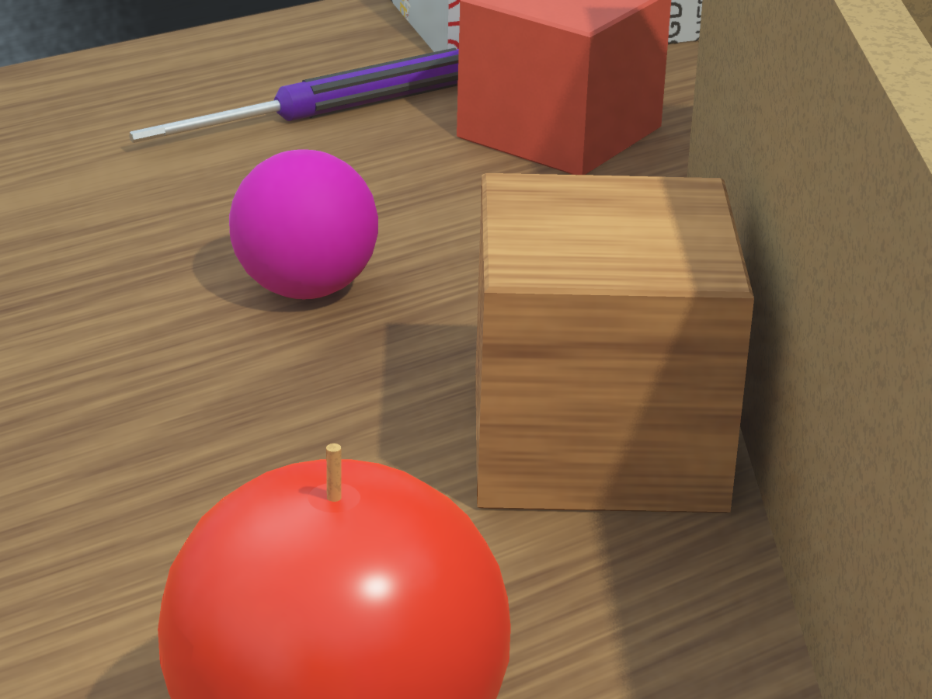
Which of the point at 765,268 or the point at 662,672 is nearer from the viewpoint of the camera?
the point at 662,672

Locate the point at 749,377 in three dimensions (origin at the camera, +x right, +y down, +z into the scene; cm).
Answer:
(6.4, 0.6, 46.6)

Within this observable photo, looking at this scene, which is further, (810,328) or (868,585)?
(810,328)

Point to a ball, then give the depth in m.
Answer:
[304, 224], 0.500 m

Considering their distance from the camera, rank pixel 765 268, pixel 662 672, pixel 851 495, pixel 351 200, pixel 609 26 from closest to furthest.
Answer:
pixel 851 495, pixel 662 672, pixel 765 268, pixel 351 200, pixel 609 26

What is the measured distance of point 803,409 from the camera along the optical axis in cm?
41.0

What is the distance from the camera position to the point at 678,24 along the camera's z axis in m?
0.675

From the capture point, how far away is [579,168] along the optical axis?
0.588 meters

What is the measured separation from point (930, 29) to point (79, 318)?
0.745 feet

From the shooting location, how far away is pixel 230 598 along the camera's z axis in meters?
0.338

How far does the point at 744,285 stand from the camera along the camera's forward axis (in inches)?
16.58

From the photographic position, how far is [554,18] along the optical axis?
576 mm

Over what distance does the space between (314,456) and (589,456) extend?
0.065 meters

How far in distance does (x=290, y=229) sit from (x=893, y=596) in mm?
208

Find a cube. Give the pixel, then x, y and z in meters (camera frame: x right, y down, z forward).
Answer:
(609, 343), at (0.030, -0.001, 0.424)

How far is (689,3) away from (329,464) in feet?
1.206

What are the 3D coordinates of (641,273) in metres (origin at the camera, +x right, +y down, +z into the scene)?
(0.036, -0.016, 0.424)

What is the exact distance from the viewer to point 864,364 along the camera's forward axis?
1.184ft

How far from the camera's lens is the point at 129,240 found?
550mm
